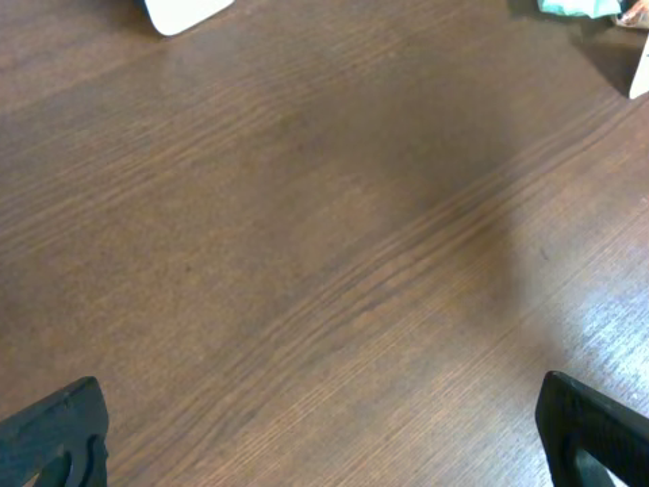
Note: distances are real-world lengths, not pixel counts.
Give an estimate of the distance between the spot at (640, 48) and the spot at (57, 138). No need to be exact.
55 cm.
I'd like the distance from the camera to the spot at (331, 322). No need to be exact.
30 cm.
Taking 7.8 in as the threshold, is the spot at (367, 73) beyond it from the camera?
Yes.
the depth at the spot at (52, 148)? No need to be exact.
31 cm.
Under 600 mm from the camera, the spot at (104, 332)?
Yes.
